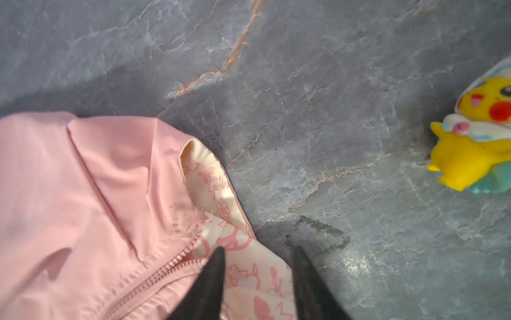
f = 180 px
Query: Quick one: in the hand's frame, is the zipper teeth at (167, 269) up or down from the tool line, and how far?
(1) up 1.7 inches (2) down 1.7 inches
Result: (2)
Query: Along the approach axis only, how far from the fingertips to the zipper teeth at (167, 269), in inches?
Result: 0.8 inches
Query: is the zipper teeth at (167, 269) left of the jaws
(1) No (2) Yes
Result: (2)
